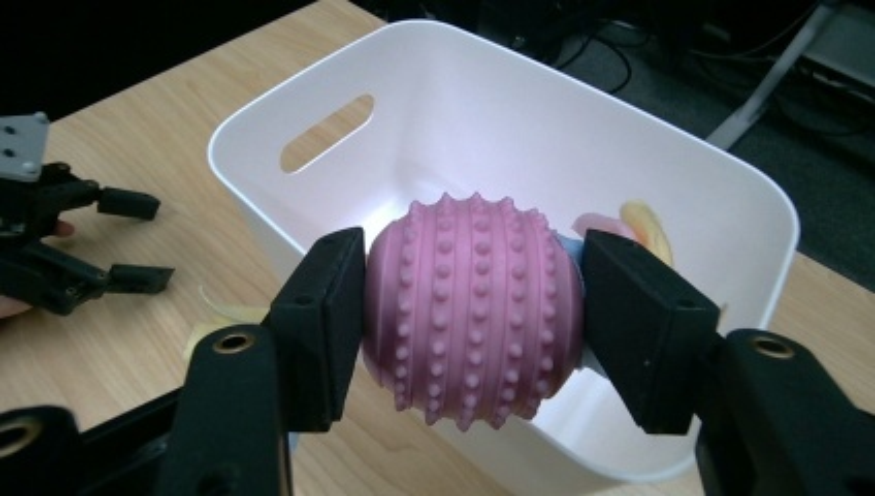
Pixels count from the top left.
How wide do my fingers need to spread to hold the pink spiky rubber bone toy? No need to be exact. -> 47 millimeters
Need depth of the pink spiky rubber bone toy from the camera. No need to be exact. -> 93 millimeters
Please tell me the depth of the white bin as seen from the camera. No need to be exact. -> 327 millimeters
